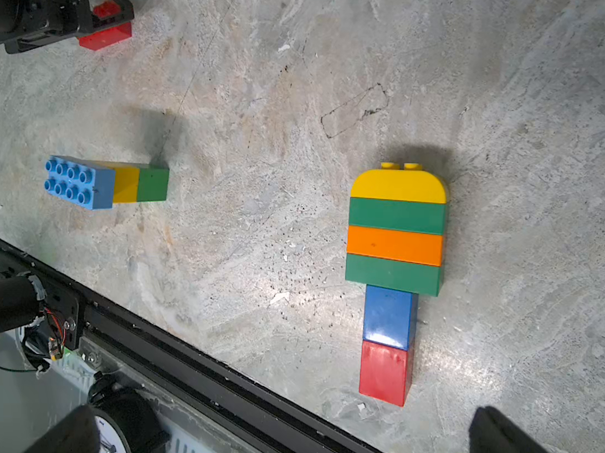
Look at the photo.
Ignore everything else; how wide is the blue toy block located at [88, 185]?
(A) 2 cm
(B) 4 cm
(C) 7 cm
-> B
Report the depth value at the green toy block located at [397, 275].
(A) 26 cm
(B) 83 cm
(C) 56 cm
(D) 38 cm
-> A
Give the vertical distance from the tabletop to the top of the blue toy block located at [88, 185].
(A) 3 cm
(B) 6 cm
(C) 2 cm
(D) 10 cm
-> D
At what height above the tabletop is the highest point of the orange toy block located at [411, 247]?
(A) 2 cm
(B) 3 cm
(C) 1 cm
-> B
